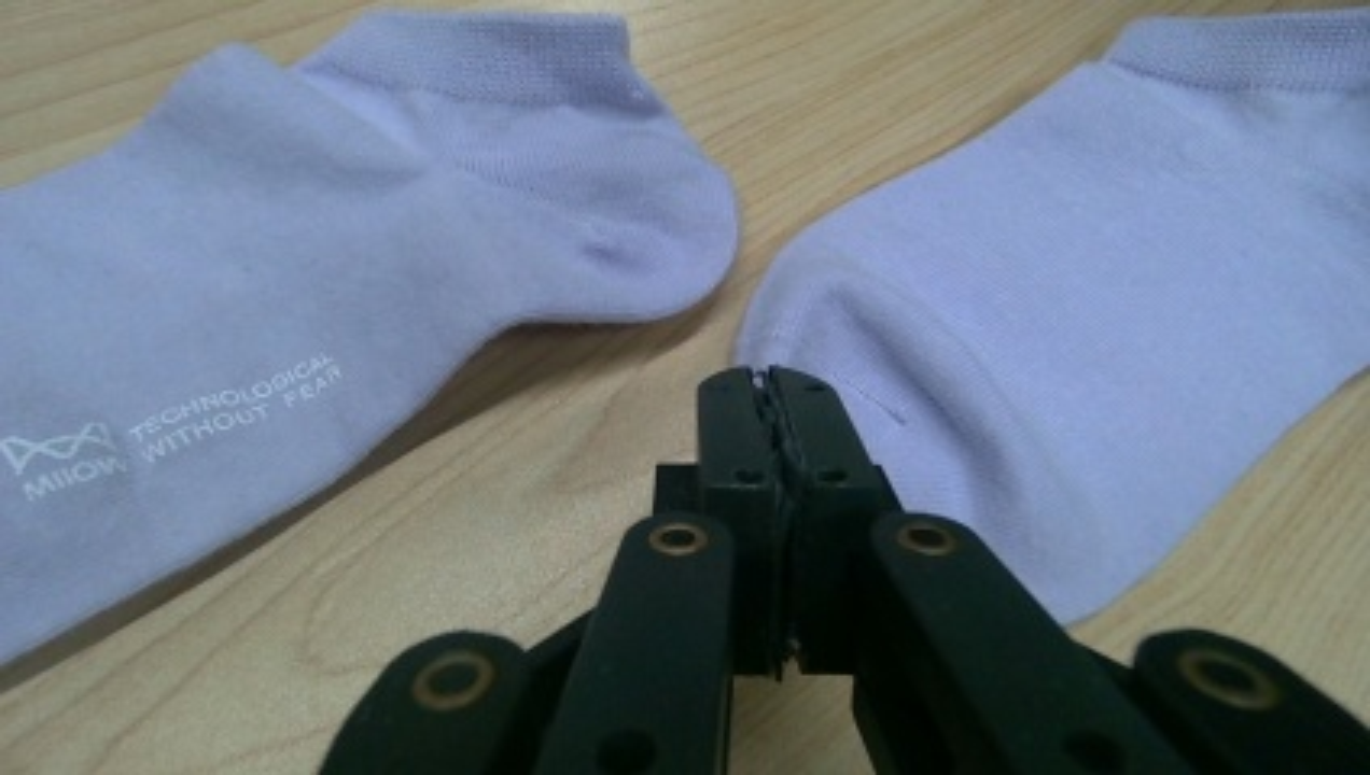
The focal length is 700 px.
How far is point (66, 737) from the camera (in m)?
0.090
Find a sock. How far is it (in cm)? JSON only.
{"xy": [1071, 308], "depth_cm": 12.8}
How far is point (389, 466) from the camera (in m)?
0.111
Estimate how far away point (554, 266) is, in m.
0.121
